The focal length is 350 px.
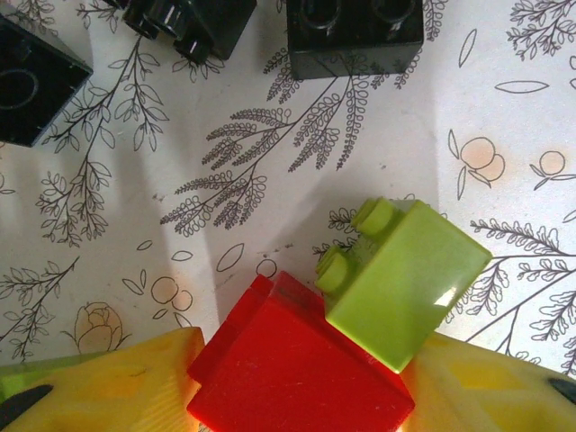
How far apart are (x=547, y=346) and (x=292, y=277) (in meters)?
0.075

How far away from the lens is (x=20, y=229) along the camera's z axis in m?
0.110

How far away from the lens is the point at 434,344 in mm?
78

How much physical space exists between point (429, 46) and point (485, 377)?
3.36 inches

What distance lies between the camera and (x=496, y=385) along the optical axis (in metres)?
0.067

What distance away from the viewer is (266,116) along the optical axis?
102 mm

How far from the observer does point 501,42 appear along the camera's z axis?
0.317 feet

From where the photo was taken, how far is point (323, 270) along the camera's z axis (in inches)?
3.20

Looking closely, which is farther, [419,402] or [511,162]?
[511,162]

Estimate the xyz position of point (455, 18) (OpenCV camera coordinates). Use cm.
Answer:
(4.6, -5.6, 9.7)

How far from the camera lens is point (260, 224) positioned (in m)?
0.104

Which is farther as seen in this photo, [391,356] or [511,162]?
[511,162]

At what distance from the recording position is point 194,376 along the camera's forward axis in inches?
2.98

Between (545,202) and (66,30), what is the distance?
150mm

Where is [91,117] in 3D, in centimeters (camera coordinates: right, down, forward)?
(-6.1, -3.0, 10.6)
